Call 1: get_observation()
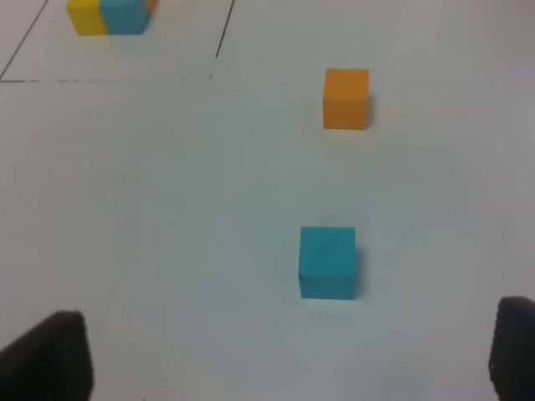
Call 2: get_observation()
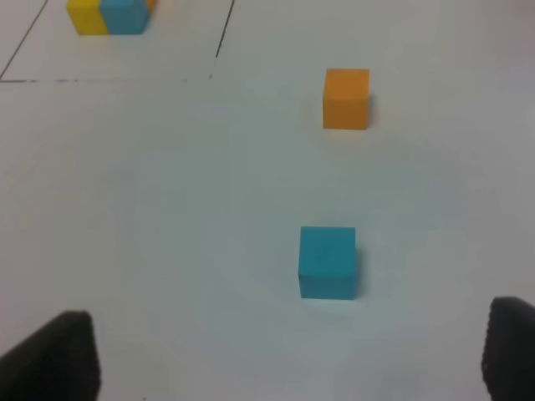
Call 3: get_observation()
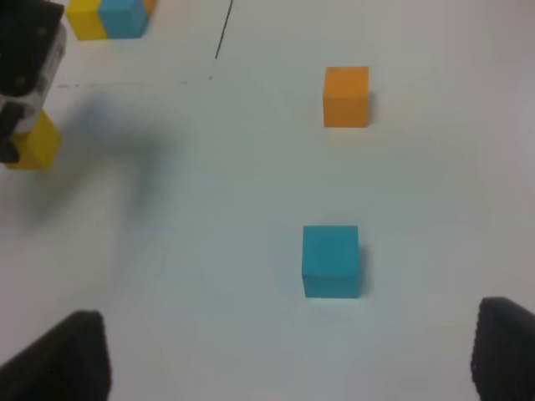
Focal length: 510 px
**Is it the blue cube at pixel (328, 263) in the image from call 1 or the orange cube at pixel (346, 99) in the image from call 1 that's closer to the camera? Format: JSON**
{"result": "blue cube"}

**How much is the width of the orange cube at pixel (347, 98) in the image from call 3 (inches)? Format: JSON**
{"result_in": 1.6}

